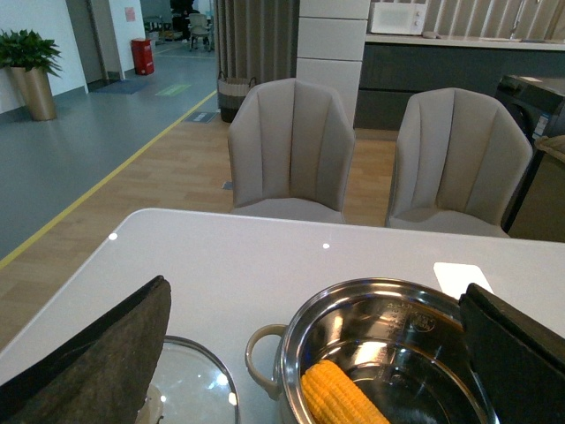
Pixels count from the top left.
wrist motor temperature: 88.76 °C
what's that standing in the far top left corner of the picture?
it's a leafy green plant in a tall planter.
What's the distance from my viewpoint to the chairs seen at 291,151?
1.42 m
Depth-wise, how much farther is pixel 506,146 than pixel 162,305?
1.15 m
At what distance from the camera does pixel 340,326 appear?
0.40 m
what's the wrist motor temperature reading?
88.76 °c
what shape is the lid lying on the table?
round
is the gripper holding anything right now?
no, the gripper's jaws are open with nothing held between them.
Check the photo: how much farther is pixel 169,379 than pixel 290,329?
0.09 m
